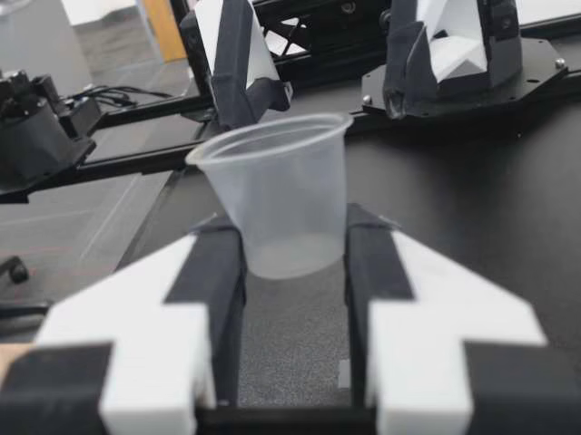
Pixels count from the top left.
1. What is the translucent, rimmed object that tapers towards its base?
A plastic cup
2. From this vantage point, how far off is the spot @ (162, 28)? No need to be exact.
4.13 m
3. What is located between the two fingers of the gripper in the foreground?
A clear plastic cup
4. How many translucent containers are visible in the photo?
There is one translucent container visible.
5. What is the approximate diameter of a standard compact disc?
A standard compact disc is approximately 12 centimetres in diameter.
